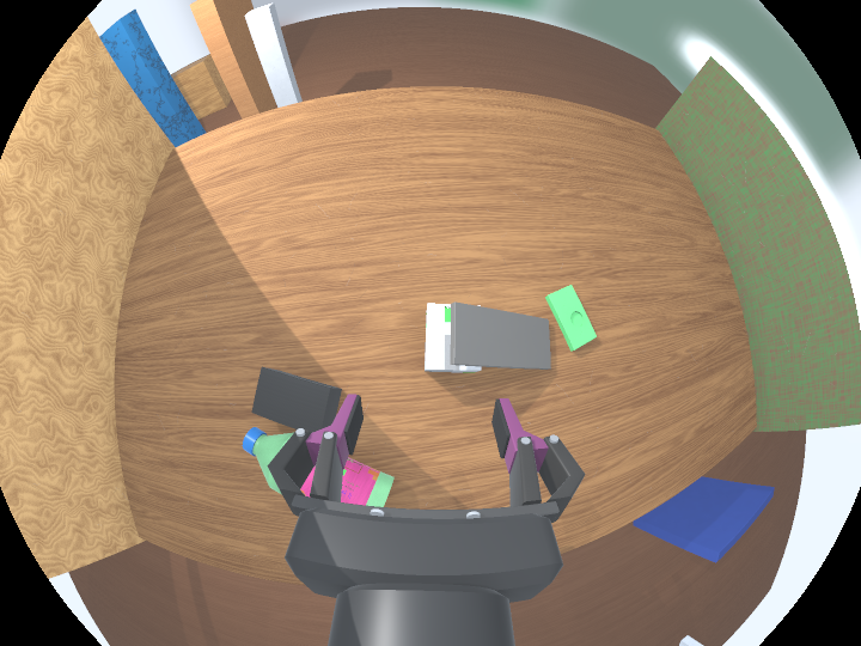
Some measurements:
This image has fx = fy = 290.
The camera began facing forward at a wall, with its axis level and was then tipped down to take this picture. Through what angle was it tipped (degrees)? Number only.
76

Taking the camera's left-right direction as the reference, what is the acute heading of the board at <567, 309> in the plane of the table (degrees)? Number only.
66

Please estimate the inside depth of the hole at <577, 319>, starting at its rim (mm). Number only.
4

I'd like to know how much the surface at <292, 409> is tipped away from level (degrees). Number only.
0

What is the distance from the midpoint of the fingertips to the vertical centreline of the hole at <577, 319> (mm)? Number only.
217

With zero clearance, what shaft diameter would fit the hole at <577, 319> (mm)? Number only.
21

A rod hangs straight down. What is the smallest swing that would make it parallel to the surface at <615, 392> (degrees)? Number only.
90

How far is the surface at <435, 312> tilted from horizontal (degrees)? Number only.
0

